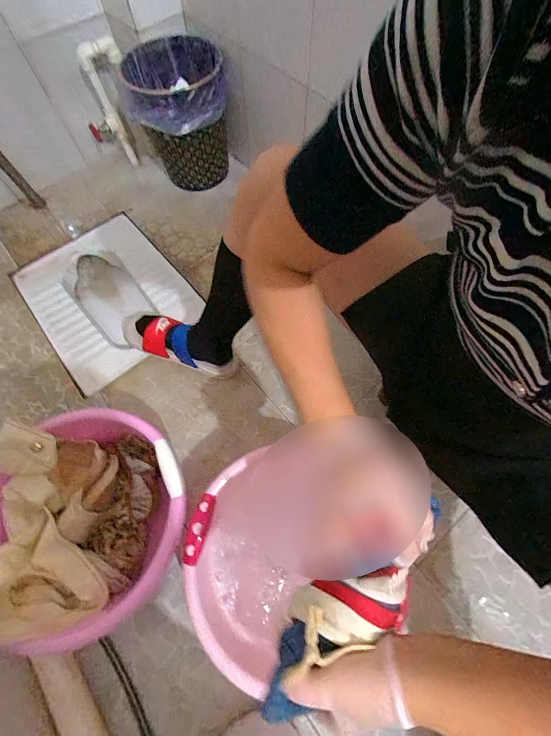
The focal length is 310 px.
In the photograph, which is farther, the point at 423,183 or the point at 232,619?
the point at 232,619

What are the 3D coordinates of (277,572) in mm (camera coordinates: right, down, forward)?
(3, 345, 523)

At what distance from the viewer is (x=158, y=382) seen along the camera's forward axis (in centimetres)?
73.7

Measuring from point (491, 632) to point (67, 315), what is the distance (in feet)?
3.782

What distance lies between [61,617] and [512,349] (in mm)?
673

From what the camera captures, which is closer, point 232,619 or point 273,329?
point 273,329

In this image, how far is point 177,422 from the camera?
706 millimetres

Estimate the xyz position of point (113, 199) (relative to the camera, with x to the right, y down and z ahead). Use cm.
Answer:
(-47.4, -49.4, 90.5)

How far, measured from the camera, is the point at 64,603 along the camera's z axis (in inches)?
19.24

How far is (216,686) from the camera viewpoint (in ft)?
1.734

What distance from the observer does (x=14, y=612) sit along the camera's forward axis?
1.471 feet

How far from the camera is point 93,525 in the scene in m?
0.511

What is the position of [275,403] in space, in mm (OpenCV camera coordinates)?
(1, 82, 710)

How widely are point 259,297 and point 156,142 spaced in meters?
0.765

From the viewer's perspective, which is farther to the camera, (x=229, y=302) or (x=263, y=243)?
(x=229, y=302)

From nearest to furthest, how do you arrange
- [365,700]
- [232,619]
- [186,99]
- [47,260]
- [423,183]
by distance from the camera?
[423,183] < [365,700] < [232,619] < [186,99] < [47,260]

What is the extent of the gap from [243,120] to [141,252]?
0.471 meters

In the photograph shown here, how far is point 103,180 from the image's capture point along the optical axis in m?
0.923

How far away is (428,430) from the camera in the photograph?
0.465 m

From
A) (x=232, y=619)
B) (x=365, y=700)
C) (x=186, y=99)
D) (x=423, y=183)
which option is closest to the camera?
(x=423, y=183)

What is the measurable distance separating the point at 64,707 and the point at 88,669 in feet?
0.163

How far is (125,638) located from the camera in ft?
1.761

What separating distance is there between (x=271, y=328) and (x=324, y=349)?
6.0 centimetres
